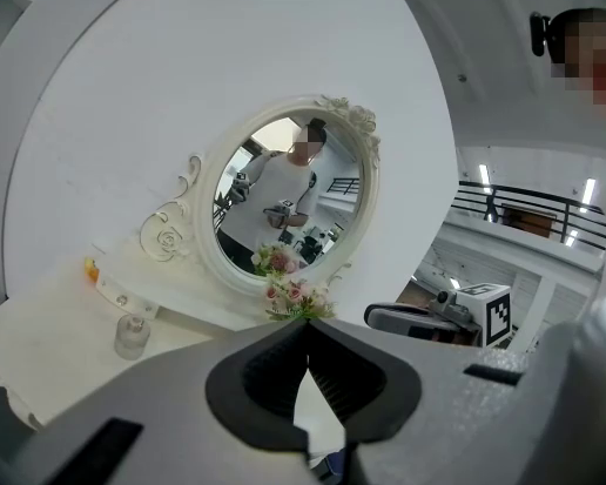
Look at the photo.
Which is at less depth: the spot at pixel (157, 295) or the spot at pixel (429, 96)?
The spot at pixel (157, 295).
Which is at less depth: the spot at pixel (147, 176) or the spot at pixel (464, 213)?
The spot at pixel (147, 176).
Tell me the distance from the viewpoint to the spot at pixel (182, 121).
Around 33.7 centimetres.
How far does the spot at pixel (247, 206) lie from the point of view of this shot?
Around 47.0 centimetres.
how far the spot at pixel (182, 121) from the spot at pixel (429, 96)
Around 99.0 centimetres.
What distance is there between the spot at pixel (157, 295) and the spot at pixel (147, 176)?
Around 29.5 centimetres.
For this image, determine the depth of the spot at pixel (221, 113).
Around 36.3 centimetres.
